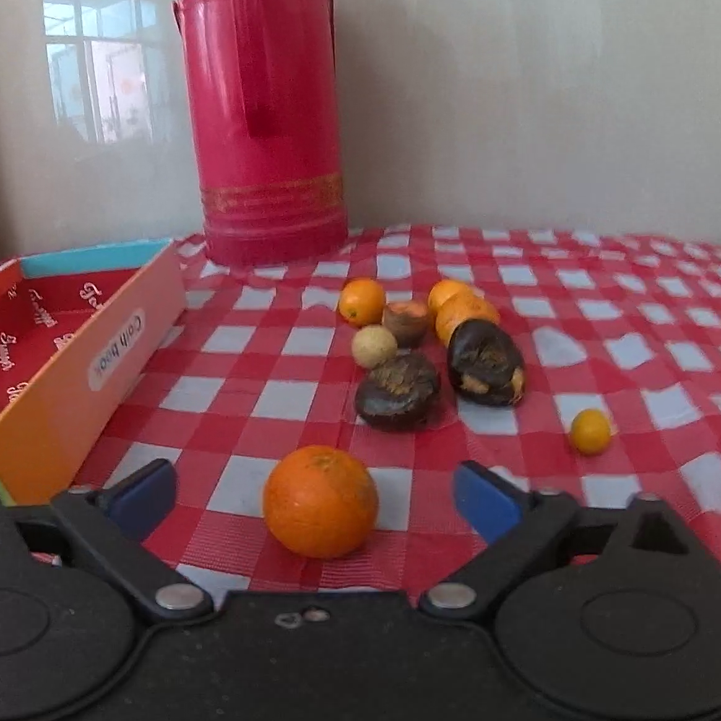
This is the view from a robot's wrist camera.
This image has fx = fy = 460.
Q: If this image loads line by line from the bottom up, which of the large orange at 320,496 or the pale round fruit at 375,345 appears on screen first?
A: The large orange
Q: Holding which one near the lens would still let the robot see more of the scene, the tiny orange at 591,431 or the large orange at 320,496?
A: The tiny orange
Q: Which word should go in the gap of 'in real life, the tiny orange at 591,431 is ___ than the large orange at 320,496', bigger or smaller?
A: Smaller
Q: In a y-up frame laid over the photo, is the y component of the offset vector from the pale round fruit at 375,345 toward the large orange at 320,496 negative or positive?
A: Negative
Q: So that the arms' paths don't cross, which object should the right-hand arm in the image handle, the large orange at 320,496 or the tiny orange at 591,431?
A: The tiny orange
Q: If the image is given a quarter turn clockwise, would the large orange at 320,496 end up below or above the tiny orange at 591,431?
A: Above
